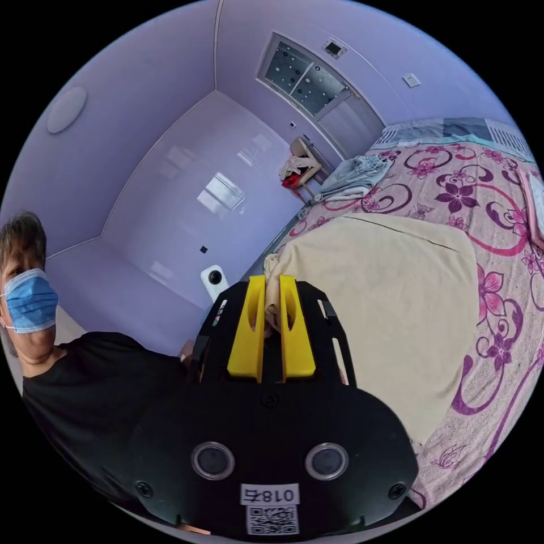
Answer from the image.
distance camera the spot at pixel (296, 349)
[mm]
68
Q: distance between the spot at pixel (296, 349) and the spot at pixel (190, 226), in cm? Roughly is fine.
262
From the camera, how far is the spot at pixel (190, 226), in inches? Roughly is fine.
86
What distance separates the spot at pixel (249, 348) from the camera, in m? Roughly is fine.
0.07
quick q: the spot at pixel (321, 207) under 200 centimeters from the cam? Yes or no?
Yes
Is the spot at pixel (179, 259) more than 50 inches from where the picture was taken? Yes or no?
Yes
